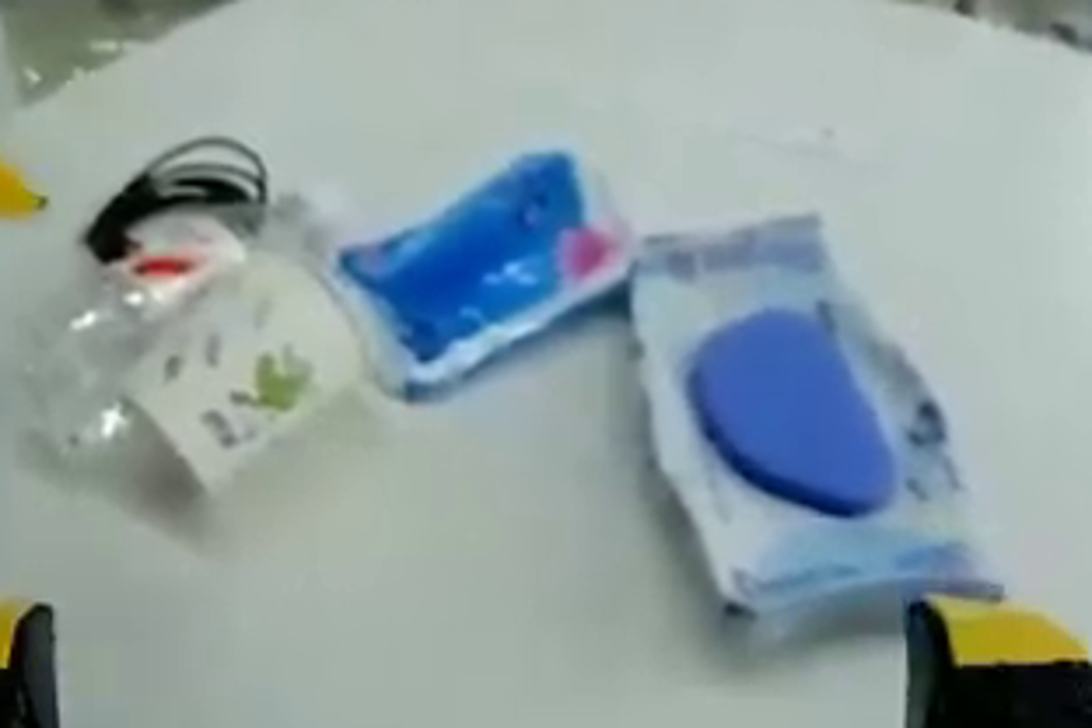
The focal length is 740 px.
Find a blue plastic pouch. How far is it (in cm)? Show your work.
Position in the image: (523, 250)
Endpoints: (453, 204), (525, 340)
Size in pixels = √((525 − 453)² + (340 − 204)²) = 154 px
Physical size ≈ 6.9 cm
Distance = focal length × physical size ÷ size in pixels = 740 × 6.9 ÷ 154 = 33.2 cm
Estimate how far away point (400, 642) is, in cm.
20.9
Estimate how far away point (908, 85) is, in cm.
57.9
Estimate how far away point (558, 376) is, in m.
0.30
